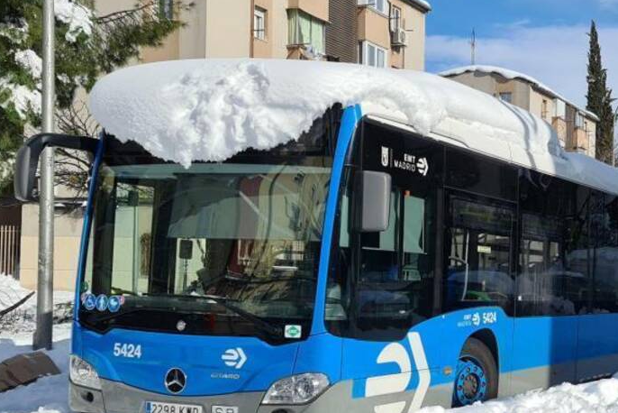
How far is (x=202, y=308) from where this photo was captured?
7780mm

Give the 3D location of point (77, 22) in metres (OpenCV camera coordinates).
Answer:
(-3.81, -3.03, 17.44)

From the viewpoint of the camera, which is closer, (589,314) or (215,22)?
(589,314)

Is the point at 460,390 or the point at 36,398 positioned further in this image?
the point at 36,398

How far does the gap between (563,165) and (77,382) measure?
6.28 metres

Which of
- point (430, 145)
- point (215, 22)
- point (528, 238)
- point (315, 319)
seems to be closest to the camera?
point (315, 319)

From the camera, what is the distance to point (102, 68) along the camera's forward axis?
62.1 feet

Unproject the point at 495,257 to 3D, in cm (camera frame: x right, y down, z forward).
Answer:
(180, 49, 1009)

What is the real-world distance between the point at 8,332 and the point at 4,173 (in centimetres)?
307

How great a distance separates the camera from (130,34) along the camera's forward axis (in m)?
19.3

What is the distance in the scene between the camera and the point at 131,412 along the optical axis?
796 centimetres

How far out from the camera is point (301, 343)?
7.55 meters

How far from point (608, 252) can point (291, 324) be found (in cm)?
703

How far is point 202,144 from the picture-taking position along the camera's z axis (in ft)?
26.2

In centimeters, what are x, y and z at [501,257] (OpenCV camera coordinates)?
(188, 50, 1023)

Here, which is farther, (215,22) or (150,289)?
(215,22)

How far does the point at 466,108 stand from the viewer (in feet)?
31.6

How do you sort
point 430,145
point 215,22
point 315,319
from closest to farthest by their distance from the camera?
point 315,319
point 430,145
point 215,22

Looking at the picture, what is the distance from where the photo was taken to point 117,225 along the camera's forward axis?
27.1ft

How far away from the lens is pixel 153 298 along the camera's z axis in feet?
26.1

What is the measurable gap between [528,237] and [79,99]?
2008cm

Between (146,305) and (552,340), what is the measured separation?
516cm

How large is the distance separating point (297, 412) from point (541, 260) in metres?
4.57
